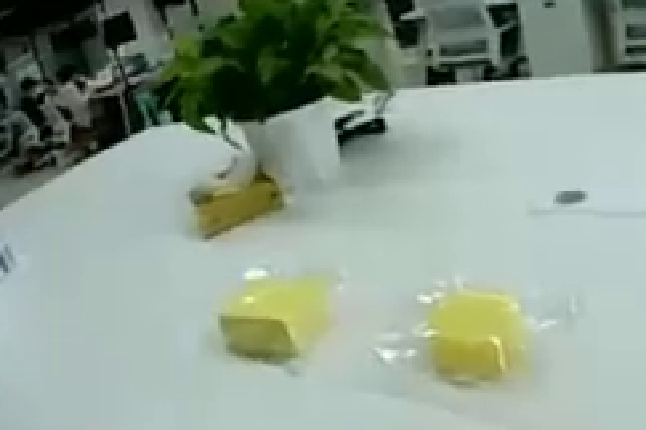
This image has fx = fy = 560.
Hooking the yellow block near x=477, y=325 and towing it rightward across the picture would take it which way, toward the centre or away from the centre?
Away from the centre
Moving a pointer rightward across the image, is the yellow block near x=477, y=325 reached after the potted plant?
Yes
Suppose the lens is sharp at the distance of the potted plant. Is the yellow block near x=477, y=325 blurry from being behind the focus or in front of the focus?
In front of the focus
